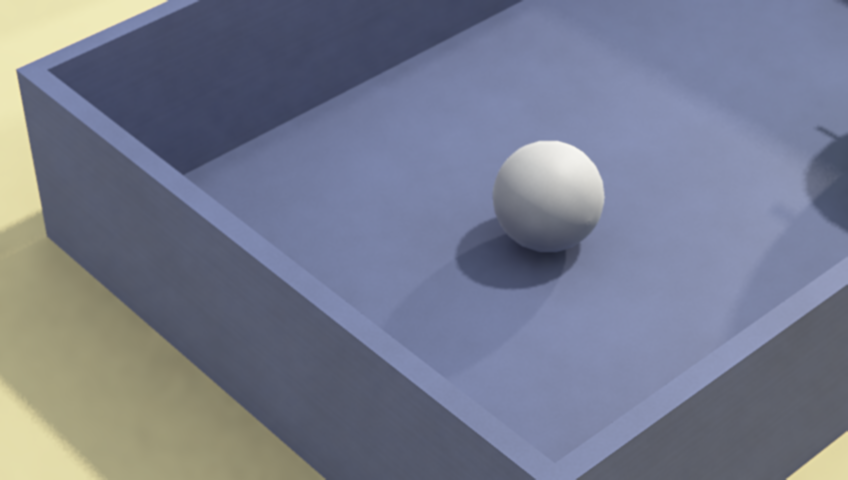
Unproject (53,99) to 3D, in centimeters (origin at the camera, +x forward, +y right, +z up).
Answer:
(59.7, -12.4, 4.7)

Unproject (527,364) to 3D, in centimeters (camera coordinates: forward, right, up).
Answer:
(60.2, 3.5, -4.2)

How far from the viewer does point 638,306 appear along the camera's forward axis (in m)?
0.624

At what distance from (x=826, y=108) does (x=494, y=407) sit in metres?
0.215

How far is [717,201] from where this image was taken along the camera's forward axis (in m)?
0.668

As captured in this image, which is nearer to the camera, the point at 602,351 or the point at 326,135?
the point at 602,351

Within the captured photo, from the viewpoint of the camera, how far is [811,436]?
0.563 m

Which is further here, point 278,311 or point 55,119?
point 55,119

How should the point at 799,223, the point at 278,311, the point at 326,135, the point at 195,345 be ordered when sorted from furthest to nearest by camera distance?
the point at 326,135, the point at 799,223, the point at 195,345, the point at 278,311

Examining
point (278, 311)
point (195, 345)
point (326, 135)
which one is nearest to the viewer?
point (278, 311)

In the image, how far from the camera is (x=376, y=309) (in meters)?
0.623

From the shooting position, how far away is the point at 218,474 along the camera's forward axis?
0.569 meters

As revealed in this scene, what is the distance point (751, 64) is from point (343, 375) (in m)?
0.287

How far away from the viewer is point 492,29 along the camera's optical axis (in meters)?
0.756

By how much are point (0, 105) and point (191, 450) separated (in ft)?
0.698

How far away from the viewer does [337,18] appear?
69.8 centimetres

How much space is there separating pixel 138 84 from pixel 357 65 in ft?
0.358

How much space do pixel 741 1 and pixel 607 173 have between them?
137 millimetres

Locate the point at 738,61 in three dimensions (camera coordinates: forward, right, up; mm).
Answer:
(737, 130, 74)

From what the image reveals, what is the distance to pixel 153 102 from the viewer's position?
0.652m

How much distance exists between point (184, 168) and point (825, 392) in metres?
0.261

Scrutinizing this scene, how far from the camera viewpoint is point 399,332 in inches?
24.18
